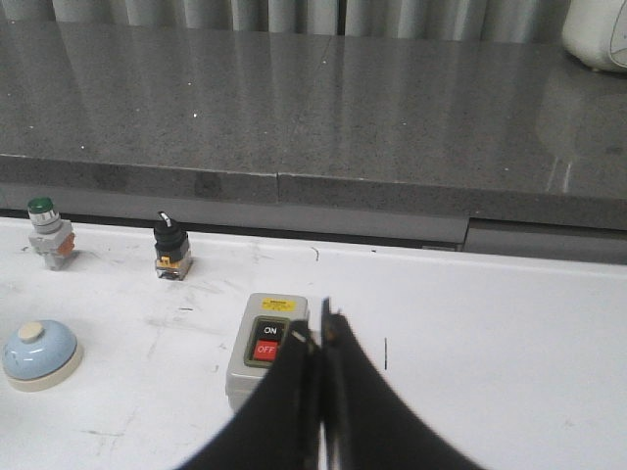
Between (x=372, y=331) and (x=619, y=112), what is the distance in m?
0.520

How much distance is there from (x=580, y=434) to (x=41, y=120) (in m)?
0.704

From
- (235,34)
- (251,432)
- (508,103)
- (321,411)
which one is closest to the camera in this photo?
(251,432)

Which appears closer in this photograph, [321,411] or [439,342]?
[321,411]

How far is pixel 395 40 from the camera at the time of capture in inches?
39.71

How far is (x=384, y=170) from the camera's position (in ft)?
1.815

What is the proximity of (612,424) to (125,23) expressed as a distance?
1155 mm

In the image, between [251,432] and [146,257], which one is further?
[146,257]

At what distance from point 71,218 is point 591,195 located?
2.019ft

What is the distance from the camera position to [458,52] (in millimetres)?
949

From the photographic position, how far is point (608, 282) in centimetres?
54.3

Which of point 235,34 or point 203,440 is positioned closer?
point 203,440

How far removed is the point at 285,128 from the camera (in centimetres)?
64.2

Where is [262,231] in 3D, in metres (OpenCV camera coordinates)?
(-0.062, 0.010, 0.613)

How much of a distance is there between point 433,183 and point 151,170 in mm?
319

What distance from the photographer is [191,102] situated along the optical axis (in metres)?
0.715

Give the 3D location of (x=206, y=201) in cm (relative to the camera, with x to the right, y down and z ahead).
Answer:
(-12.6, -2.7, 58.4)

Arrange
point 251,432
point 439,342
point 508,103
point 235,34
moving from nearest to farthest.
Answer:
point 251,432 → point 439,342 → point 508,103 → point 235,34

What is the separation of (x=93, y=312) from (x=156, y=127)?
0.262 metres

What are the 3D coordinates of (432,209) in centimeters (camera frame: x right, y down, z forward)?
(13.8, -1.7, 54.4)

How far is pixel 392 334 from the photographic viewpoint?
1.564 ft

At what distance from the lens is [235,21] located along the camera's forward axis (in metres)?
1.069

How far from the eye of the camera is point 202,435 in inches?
15.26
